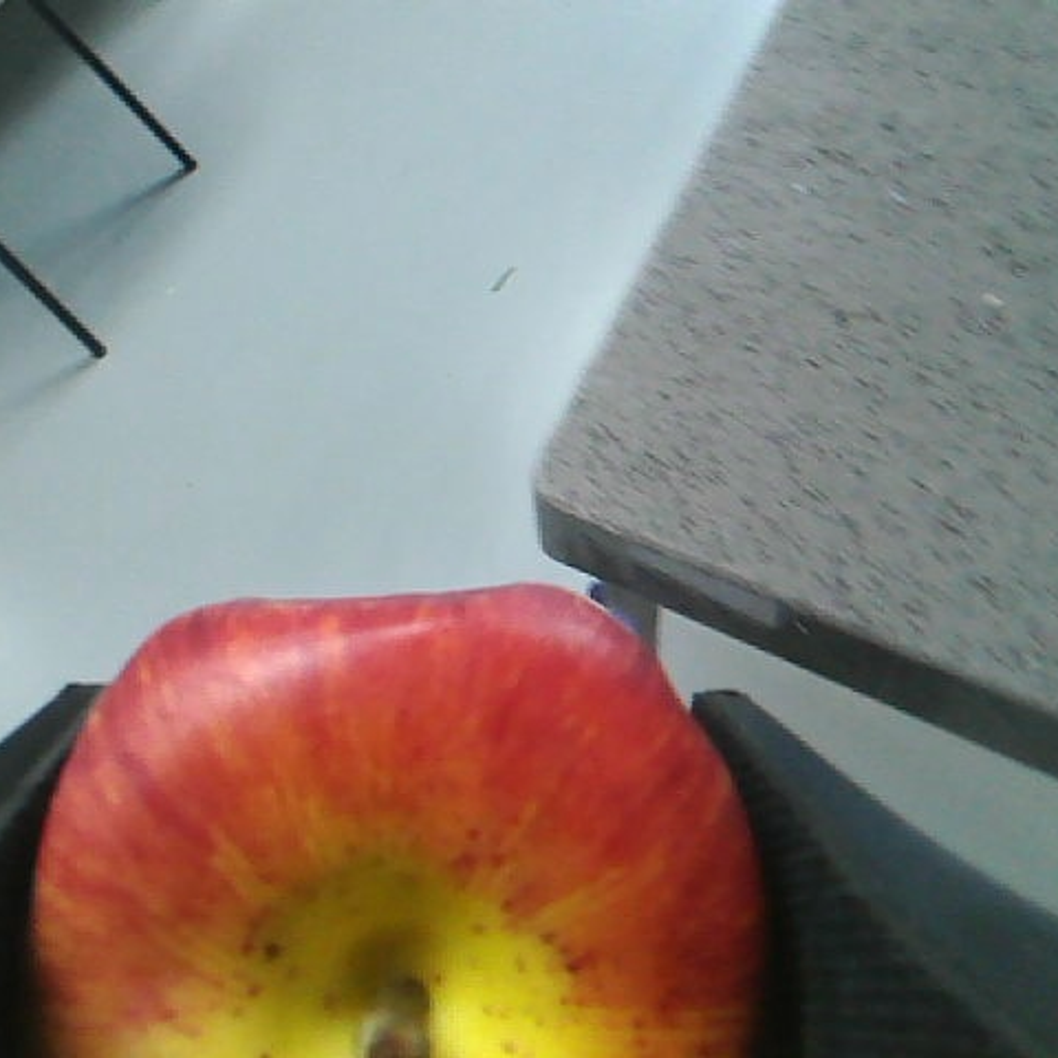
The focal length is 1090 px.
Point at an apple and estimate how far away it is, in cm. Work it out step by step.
Pixel: (404, 825)
Edges: (47, 822), (746, 822)
Size in the image = 746 − 47 = 699 px
Physical size ≈ 5.9 cm
Distance = focal length × physical size / size in the image = 1090 × 5.9 / 699 = 9.2 cm
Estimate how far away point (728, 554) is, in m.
0.301
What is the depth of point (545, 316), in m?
1.422
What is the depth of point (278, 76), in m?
1.723
